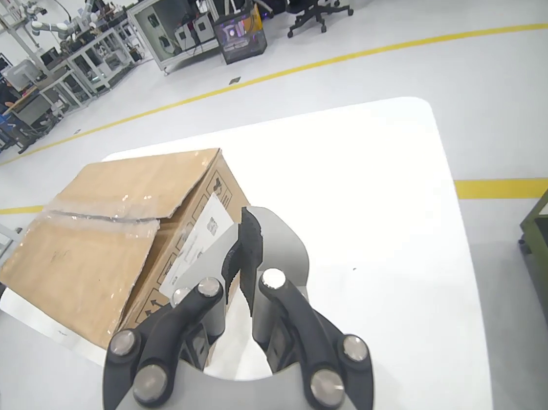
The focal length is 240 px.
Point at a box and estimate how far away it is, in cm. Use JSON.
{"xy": [93, 261], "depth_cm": 25.9}
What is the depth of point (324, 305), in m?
0.300
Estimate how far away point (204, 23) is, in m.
2.748
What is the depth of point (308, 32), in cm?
238.6
